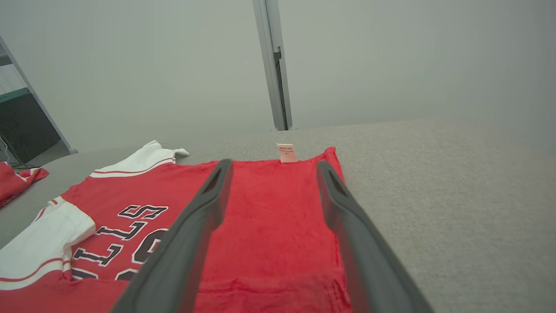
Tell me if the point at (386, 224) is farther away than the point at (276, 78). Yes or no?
No
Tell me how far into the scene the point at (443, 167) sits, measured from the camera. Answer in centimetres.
26.4
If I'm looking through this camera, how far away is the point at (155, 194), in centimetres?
29.3
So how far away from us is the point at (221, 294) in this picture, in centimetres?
16.5
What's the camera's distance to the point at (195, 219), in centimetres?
7.1
